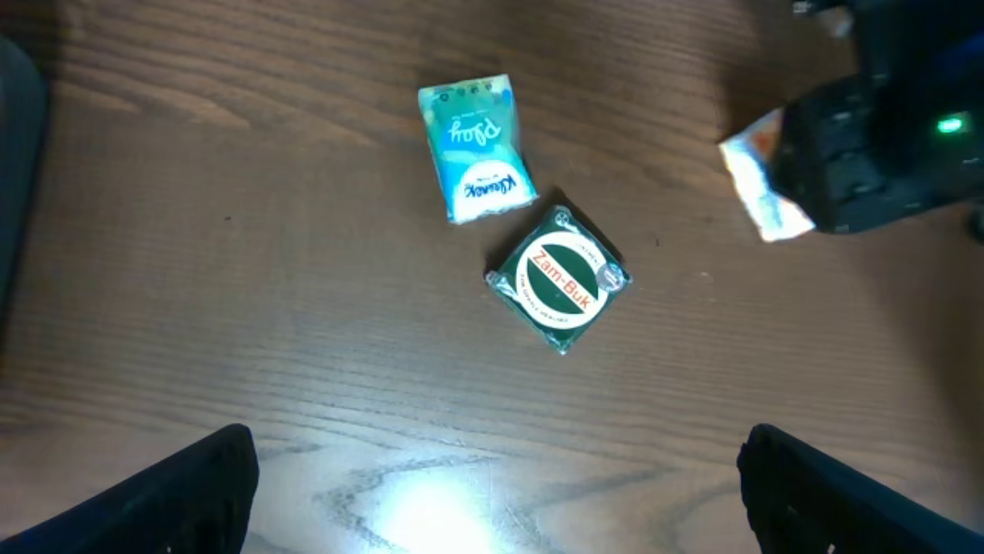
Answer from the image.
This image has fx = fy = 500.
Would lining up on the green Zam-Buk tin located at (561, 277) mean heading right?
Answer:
yes
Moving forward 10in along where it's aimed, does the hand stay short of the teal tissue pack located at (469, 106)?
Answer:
no
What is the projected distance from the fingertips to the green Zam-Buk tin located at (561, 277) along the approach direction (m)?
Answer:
0.191m
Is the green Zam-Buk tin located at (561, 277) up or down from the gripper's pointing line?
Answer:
down
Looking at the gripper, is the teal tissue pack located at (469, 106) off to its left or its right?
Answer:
left
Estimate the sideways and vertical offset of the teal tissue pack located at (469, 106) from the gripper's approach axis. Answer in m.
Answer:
0.015m to the left and 0.036m up
